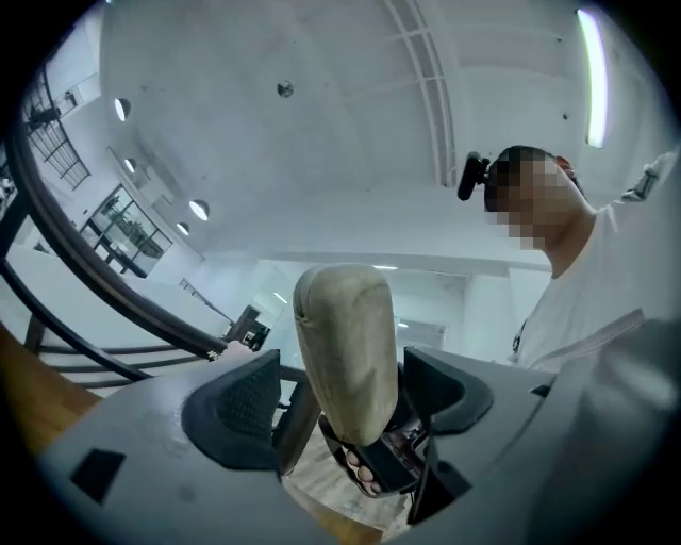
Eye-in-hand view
I'd like the distance from the camera to pixel (429, 149). [feet]
Answer: 5.2 feet
Camera distance of pixel (302, 257) in feet?
Answer: 7.1 feet
Pixel (261, 288) vs pixel (349, 202), which is nearer the lens?
Answer: pixel (349, 202)
I wonder if pixel (415, 167) is further away from the camera than pixel (216, 187).
Answer: no
Say the depth of pixel (238, 263). [feet]
Answer: 10.9 feet
